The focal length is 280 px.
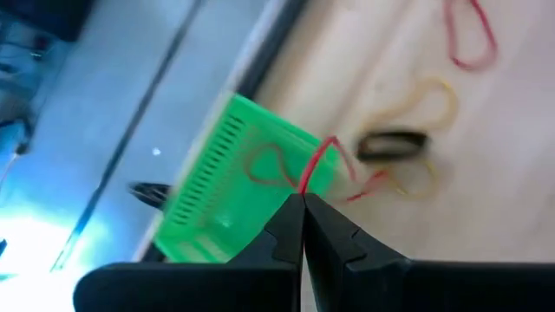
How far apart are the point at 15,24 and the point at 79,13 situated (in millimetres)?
493

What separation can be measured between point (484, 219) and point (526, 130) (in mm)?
70

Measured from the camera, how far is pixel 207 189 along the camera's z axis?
270 millimetres

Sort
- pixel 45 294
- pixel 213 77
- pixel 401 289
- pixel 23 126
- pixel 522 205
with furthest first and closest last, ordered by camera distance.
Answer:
pixel 23 126 → pixel 45 294 → pixel 213 77 → pixel 522 205 → pixel 401 289

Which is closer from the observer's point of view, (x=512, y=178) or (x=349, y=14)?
(x=512, y=178)

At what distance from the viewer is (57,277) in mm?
1794

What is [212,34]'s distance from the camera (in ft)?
5.088

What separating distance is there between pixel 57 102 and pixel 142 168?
1166mm

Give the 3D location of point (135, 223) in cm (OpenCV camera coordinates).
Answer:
(-80.6, 36.3, 156.8)

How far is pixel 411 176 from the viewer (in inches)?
8.77

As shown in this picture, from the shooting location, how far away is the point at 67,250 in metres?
1.801

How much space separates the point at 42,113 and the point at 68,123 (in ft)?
1.335

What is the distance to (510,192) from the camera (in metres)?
0.194

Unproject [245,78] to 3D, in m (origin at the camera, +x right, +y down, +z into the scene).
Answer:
(-0.034, -0.082, 0.286)

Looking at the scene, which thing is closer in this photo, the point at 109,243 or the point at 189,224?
the point at 189,224

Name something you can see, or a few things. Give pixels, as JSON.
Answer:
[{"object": "red band", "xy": [310, 168]}]

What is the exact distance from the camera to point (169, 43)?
1.691m

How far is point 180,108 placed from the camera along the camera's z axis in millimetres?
1556
